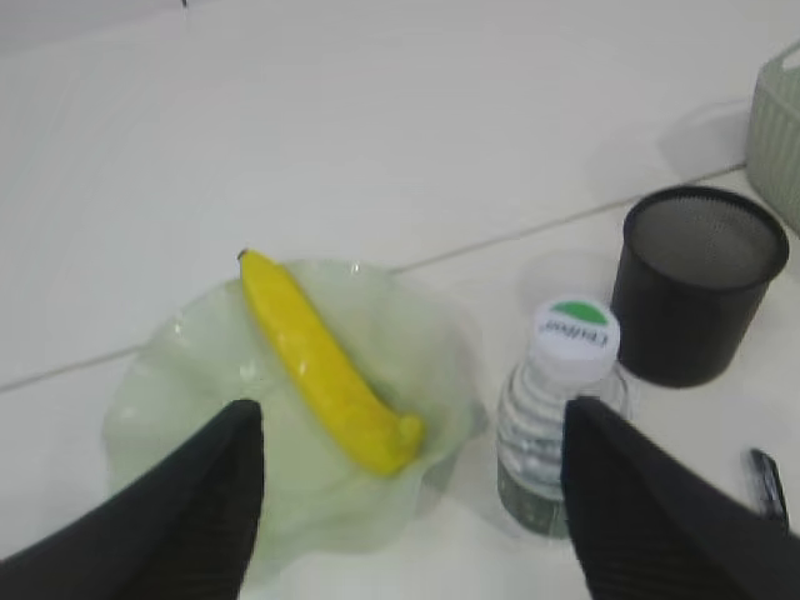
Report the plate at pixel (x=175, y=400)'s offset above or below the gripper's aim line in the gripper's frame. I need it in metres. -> 0.142 down
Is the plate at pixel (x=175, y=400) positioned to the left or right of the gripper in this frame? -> left
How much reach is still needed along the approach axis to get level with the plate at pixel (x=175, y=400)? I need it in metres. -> 0.240
